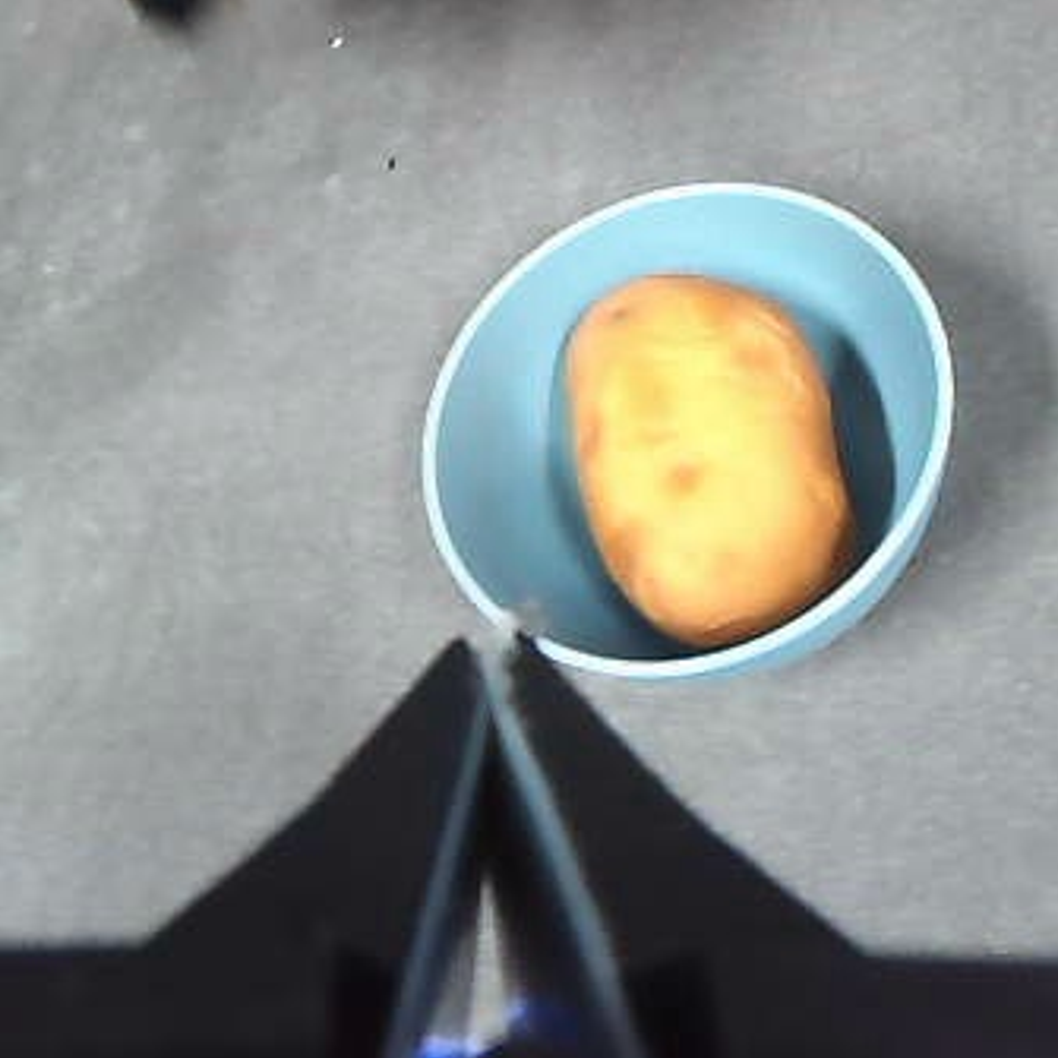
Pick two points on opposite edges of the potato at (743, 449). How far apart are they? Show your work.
Real span: about 5.5 cm
Edges: (583, 481), (831, 433)
Apparent span = sqrt((831 - 583)^2 + (481 - 433)^2) = 253 px
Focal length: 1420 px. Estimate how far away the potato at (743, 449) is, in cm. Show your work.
Depth = focal length * real span / apparent span = 1420 * 5.5 / 253 = 30.9 cm
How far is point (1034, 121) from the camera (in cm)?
37.2
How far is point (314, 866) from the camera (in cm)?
8.8
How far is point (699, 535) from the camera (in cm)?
29.7
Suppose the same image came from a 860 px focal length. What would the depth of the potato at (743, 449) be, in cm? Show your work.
Depth = focal length * real span / apparent span = 860 * 5.5 / 253 = 18.7 cm
